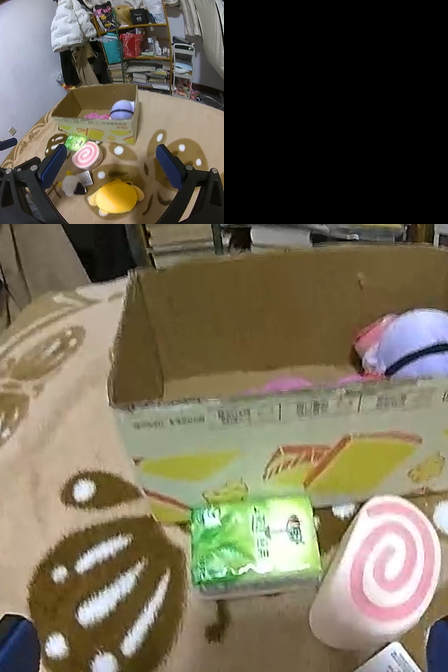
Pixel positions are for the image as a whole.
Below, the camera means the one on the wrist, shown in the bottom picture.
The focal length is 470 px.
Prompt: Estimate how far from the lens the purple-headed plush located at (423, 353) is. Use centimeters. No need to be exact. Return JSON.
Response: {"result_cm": 28}

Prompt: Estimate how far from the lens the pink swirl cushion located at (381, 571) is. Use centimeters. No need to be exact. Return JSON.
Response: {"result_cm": 23}

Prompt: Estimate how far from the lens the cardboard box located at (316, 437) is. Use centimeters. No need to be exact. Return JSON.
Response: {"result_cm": 25}

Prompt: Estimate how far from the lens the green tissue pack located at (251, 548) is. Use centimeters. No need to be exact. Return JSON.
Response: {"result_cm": 27}

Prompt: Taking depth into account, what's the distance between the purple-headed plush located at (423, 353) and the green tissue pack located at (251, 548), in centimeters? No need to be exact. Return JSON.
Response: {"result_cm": 16}

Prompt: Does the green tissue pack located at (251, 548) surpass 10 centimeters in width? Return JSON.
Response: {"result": false}

